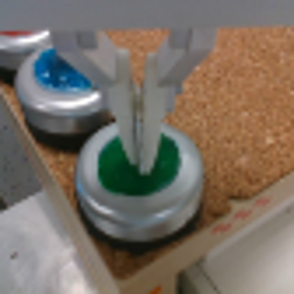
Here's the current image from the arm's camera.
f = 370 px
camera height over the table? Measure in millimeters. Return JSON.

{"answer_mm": 184}

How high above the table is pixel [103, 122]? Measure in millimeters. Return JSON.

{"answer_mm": 23}

